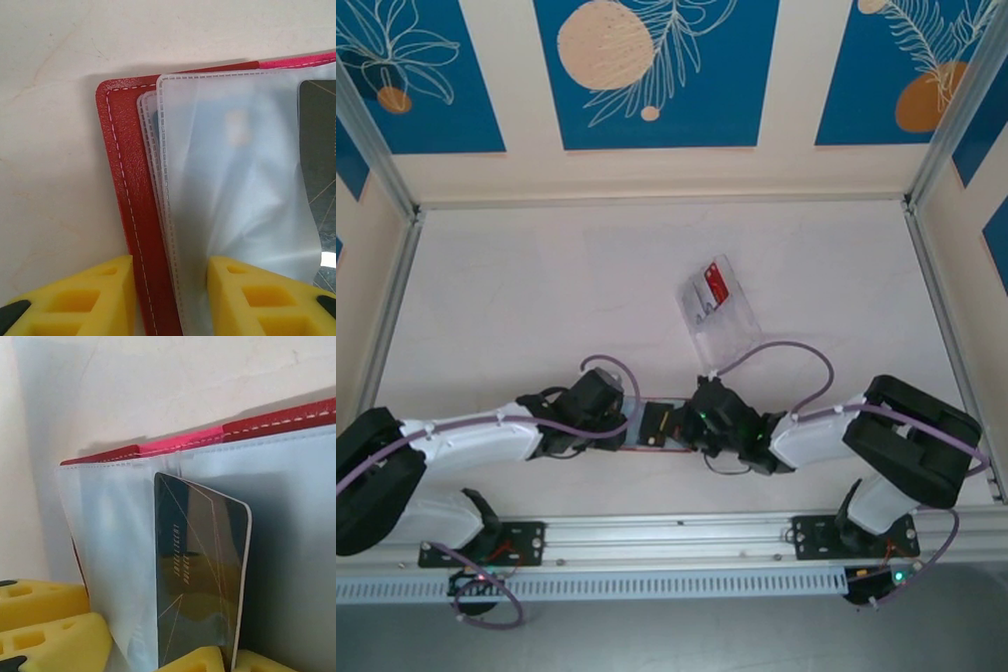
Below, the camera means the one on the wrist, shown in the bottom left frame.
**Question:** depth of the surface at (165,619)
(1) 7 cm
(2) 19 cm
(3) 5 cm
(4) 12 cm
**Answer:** 4

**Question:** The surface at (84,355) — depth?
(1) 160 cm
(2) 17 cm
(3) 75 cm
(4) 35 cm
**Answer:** 2

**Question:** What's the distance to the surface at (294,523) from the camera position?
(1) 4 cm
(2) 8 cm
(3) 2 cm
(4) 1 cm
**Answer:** 2

